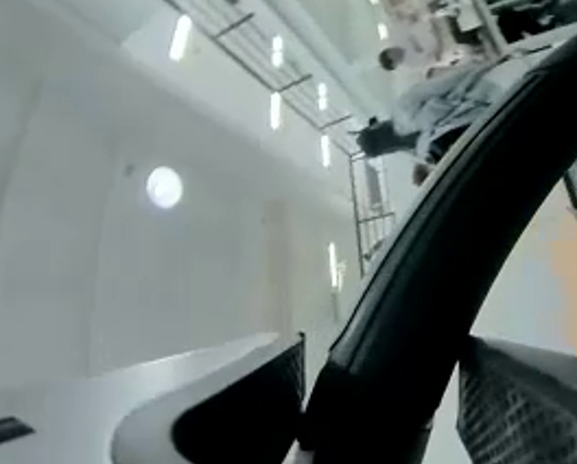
distance between point <269, 20> and point <342, 62> (meters): 1.22
point <342, 62>/point <269, 20> closer to camera: point <269, 20>
point <296, 16> camera range (meters): 3.47
estimated 3D distance, point <95, 79> to point <296, 16> (meters): 3.18
est. distance point <125, 14> to point <92, 7> (meters): 0.44
